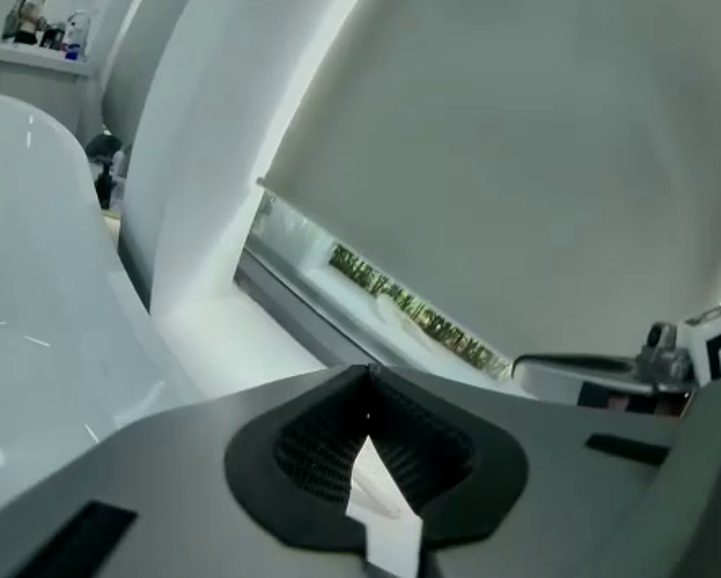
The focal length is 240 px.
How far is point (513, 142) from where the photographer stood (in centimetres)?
26.8

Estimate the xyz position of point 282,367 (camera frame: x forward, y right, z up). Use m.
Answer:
(0.514, -0.165, -0.169)

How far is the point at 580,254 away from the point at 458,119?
10.43 inches

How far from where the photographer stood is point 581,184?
9.67 inches

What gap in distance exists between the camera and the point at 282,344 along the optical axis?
0.561 m

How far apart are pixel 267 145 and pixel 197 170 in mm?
140

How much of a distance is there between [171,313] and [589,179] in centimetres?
77.7

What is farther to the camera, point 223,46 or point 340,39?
point 340,39

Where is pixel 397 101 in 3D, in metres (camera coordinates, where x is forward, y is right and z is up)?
(0.310, 0.058, 0.289)

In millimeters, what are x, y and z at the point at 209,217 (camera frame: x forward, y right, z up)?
(419, -295, 130)

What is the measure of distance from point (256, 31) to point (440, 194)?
1.283 feet

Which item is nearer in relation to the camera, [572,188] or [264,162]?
[572,188]

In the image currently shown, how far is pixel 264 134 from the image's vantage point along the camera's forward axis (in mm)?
383

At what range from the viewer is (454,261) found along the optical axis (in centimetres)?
34.7

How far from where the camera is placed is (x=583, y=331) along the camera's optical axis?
29.7cm

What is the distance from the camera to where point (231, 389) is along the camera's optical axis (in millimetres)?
418

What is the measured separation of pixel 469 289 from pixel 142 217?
0.619 metres

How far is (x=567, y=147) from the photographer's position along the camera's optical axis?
0.238 metres

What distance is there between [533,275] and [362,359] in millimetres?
400

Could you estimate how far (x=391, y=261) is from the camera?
383mm

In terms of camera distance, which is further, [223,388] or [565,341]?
[223,388]
